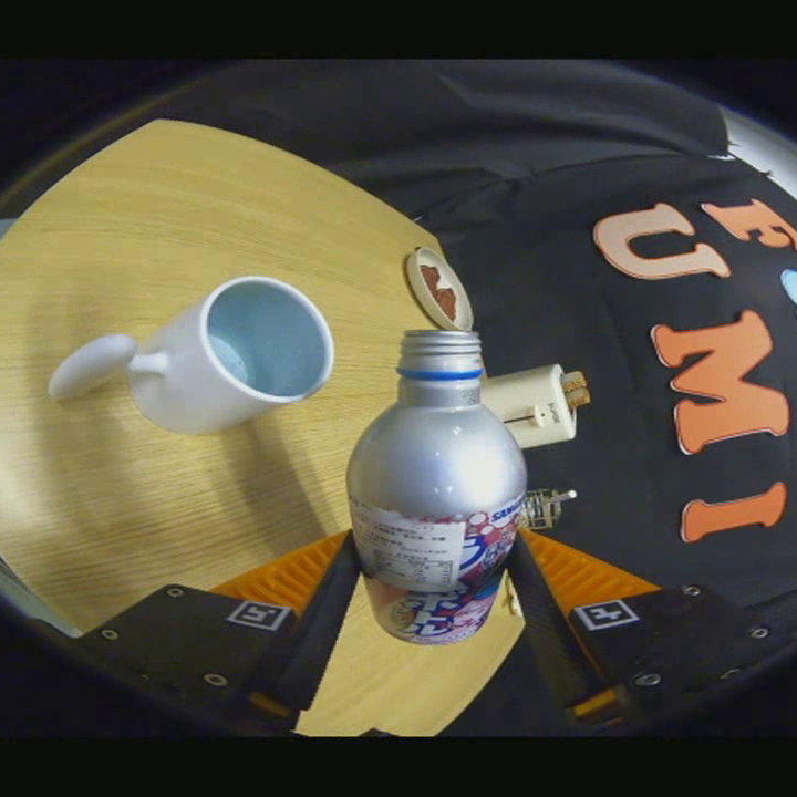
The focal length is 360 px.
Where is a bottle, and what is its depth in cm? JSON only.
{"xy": [437, 487], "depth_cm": 10.6}
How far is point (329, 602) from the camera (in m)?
0.095
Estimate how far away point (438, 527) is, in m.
0.106
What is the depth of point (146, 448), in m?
0.162
